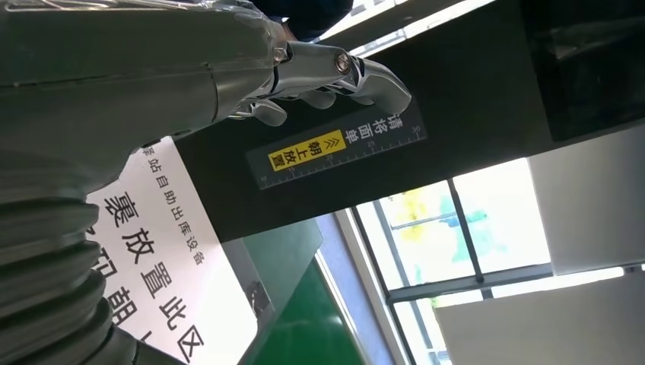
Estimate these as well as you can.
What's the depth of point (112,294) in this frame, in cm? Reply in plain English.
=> The camera sees point (112,294) at a depth of 29.2cm.
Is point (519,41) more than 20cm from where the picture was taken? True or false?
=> True.
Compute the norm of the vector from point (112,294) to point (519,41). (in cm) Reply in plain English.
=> The straight-line distance between point (112,294) and point (519,41) is 43.3cm.
